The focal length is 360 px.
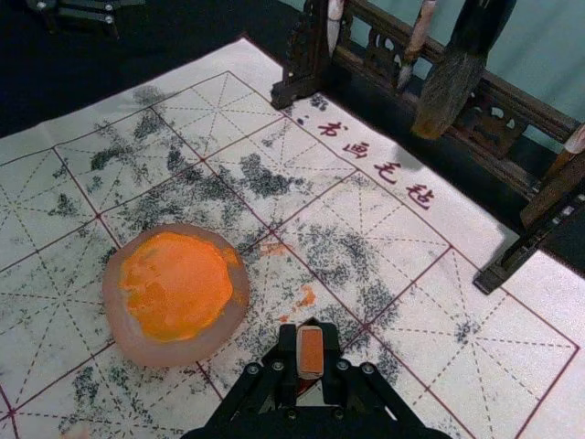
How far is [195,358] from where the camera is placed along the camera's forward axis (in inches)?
8.66

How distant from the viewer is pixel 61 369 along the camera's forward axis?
0.729 ft

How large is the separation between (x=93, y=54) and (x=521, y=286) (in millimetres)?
488

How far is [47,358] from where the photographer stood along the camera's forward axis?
226 millimetres

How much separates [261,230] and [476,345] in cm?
17.0

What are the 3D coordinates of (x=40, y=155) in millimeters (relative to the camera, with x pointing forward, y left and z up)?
(321, 225, 58)

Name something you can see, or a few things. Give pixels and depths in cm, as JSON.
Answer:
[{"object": "block", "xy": [311, 351], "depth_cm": 14.2}]

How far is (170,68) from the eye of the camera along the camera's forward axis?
40.3 centimetres

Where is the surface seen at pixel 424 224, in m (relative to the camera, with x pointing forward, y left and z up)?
(0.287, -0.107, -0.004)

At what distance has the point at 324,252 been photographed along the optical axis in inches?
10.69

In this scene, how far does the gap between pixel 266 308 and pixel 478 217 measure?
0.614 feet

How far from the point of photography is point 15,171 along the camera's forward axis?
0.308 meters

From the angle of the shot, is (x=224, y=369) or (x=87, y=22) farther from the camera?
(x=87, y=22)

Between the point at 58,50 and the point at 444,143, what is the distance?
441 mm

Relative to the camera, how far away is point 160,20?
0.462 m

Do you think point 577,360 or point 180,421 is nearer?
point 180,421

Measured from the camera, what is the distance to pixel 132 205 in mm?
294

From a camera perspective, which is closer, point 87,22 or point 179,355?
point 179,355
